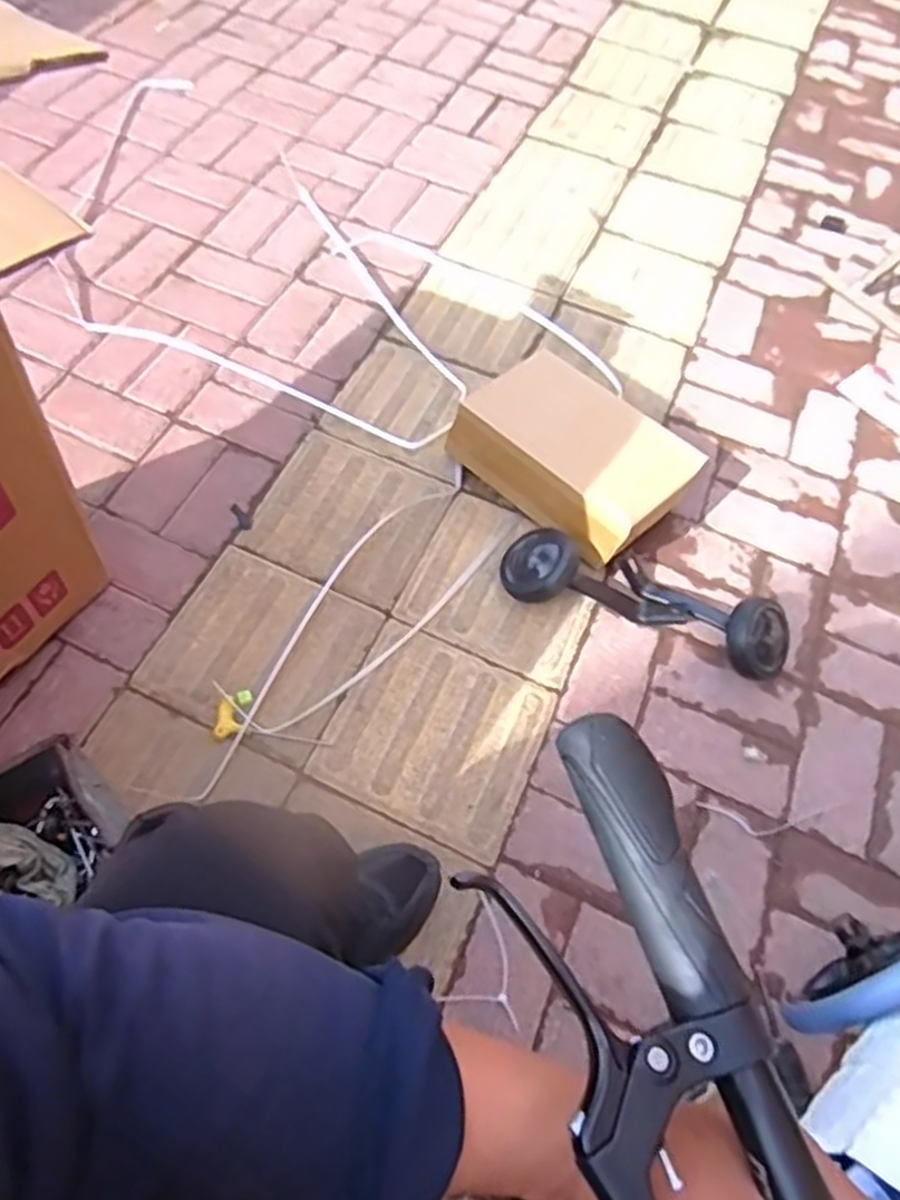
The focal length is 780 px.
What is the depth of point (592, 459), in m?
1.089
